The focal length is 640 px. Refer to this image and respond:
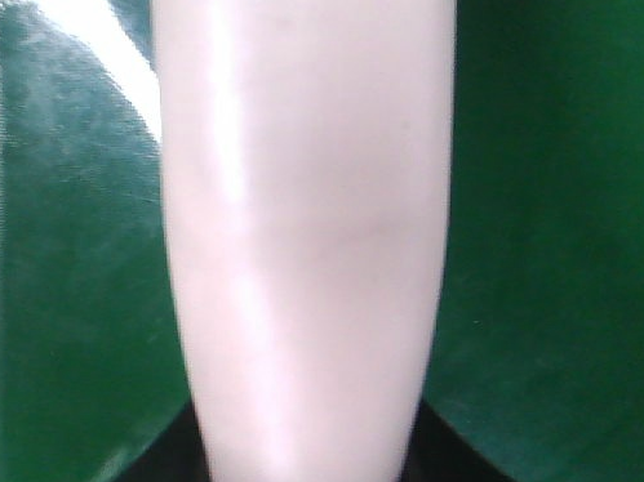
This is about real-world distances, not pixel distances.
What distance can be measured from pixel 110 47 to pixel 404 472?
17.3cm

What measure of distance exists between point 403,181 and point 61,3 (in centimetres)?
17.0

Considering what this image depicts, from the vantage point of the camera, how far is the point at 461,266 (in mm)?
214

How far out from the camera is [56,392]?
0.749 feet

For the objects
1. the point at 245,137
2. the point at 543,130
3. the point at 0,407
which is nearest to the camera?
the point at 245,137

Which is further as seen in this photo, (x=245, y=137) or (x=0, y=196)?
(x=0, y=196)

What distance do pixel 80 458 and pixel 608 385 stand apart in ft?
0.617

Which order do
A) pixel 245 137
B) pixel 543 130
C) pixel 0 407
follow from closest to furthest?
pixel 245 137
pixel 543 130
pixel 0 407

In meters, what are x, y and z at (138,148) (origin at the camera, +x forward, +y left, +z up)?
(0.211, 0.061, 0.031)

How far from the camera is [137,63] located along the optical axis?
0.206 metres

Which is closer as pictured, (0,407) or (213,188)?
(213,188)

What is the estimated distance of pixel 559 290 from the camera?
0.703 ft

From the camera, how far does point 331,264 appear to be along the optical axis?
7.8 centimetres

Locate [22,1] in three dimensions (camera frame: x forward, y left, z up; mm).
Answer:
(205, 97, 77)

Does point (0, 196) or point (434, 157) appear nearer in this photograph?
point (434, 157)

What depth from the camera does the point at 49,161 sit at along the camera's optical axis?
0.214 meters

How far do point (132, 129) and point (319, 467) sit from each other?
15.7 centimetres

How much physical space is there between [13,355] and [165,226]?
168mm

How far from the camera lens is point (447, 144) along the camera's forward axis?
0.286 feet

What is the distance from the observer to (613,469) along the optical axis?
0.225 m

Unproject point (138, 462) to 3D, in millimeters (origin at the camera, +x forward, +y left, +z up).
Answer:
(79, 23, -28)

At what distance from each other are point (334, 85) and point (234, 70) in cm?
1.2

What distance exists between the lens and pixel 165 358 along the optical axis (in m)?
0.225
